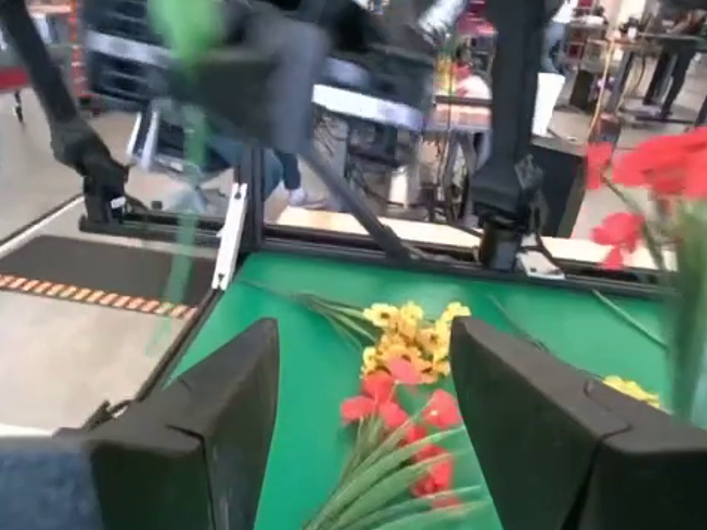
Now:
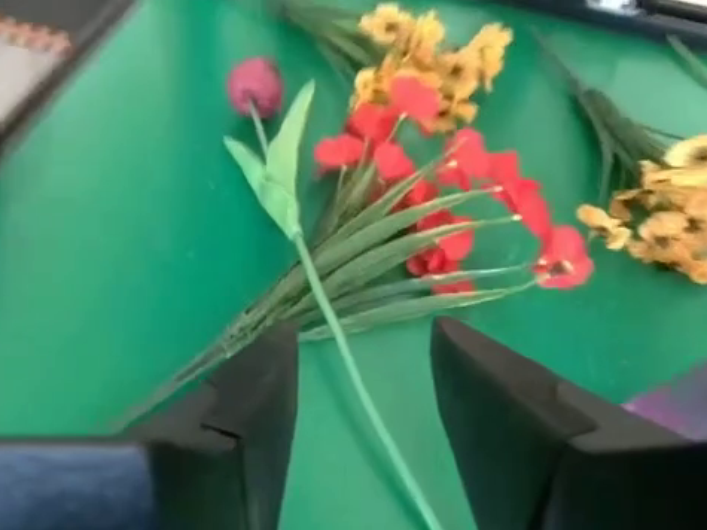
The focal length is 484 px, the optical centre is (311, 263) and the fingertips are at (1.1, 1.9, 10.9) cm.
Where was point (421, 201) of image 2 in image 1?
[416, 439]
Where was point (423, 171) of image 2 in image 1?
[414, 419]
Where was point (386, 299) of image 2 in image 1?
[398, 515]
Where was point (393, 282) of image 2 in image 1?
[402, 502]
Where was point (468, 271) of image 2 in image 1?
[452, 490]
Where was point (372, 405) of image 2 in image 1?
out of view
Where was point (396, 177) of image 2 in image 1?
[396, 425]
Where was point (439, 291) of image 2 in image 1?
[434, 506]
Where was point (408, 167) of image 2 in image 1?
[404, 417]
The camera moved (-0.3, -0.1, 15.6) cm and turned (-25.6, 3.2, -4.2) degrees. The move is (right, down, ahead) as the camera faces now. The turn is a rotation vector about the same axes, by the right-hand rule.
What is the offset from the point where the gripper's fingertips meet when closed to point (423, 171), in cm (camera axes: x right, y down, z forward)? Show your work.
Same point in image 1: (414, 419)
Lens distortion: small
Without the rotation = (414, 419) rotated by (25.6, -3.2, 4.2) degrees = (379, 203)
Shift in x = 379 - 423 = -44 px
Pixels from centre = 379 - 311 = 68 px
Depth = (focal length * move right - pixels from centre * move ahead) / shift = (484 * (-0.3) - 68 * 15.6) / (-44) = (-145.2 - 1060.8) / (-44) = -1206 / (-44) = 27.4 cm
Right of the camera = (x - centre x) * depth / focal length = (423 - 311) * 27.4 / 484 = 6.3 cm
Down from the camera = (y - centre y) * depth / focal length = (171 - 263) * 27.4 / 484 = -5.2 cm
Offset = (right, down, depth) - fingertips = (6.3, -5.2, 27.4) - (1.1, 1.9, 10.9) = (5.2, -7.1, 16.5) cm
Between the fingers? no
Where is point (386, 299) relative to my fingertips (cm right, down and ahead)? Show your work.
Same point in image 1: (398, 515)
Lens distortion: small
Without the rotation = (398, 515) rotated by (25.6, -3.2, 4.2) degrees = (353, 282)
Shift in x = 353 - 386 = -33 px
Pixels from centre = 353 - 311 = 42 px
Depth = (focal length * move right - pixels from centre * move ahead) / shift = (484 * (-0.3) - 42 * 15.6) / (-33) = (-145.2 - 655.2) / (-33) = -800.4 / (-33) = 24.3 cm
Right of the camera = (x - centre x) * depth / focal length = (386 - 311) * 24.3 / 484 = 3.8 cm
Down from the camera = (y - centre y) * depth / focal length = (299 - 263) * 24.3 / 484 = 1.8 cm
Offset = (right, down, depth) - fingertips = (3.8, 1.8, 24.3) - (1.1, 1.9, 10.9) = (2.7, -0.1, 13.4) cm
Between the fingers? no
